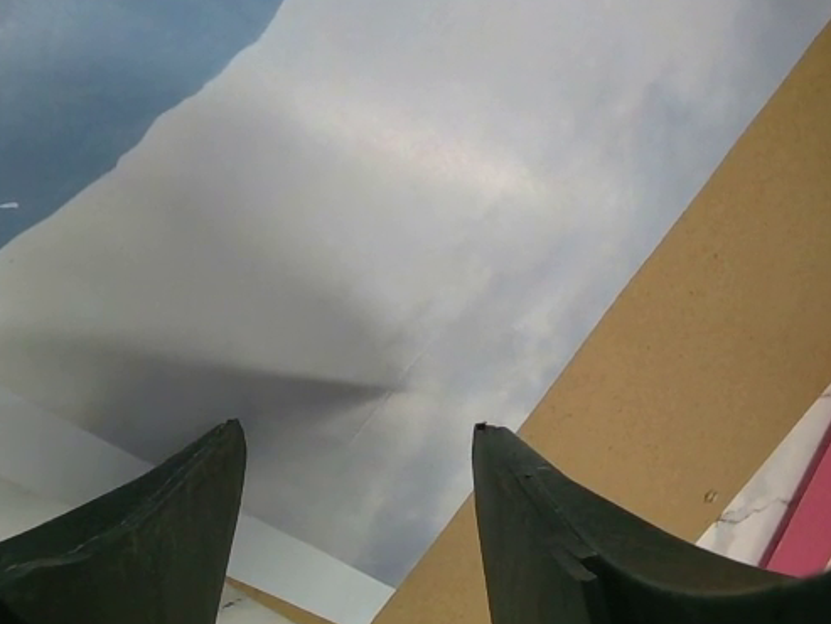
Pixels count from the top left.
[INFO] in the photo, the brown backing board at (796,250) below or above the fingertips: above
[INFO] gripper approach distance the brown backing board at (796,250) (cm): 9
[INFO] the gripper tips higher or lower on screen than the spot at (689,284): lower
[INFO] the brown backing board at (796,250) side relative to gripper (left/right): right
